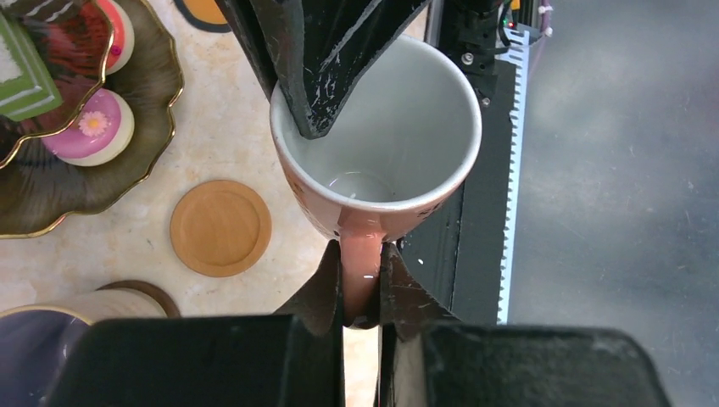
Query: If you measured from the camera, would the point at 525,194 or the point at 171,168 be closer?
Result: The point at 171,168
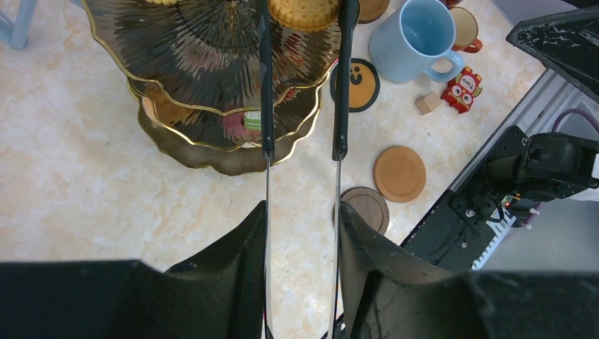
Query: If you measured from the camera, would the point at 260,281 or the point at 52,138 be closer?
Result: The point at 260,281
